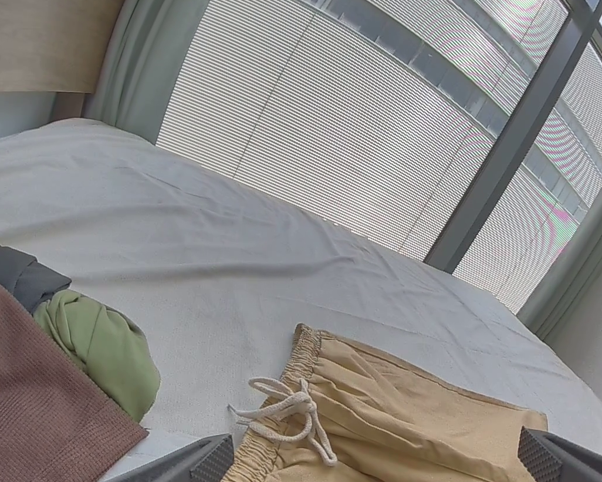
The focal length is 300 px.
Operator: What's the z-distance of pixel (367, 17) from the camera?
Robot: 1042 millimeters
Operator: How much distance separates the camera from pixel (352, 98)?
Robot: 1150 millimeters
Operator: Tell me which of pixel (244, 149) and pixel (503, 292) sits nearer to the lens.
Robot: pixel (244, 149)
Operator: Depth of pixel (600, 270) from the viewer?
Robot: 1339 millimeters
